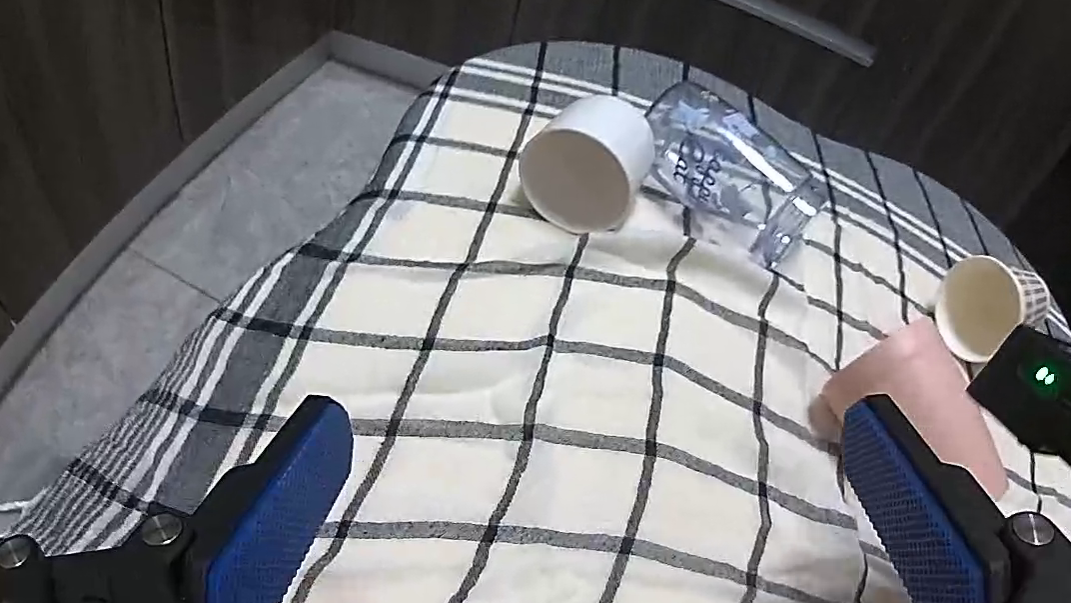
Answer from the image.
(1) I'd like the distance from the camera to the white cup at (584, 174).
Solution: 339 mm.
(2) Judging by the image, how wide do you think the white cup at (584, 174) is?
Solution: 65 mm.
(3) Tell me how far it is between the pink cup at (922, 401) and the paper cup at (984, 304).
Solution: 152 mm.
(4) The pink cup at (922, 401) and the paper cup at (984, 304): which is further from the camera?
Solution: The paper cup.
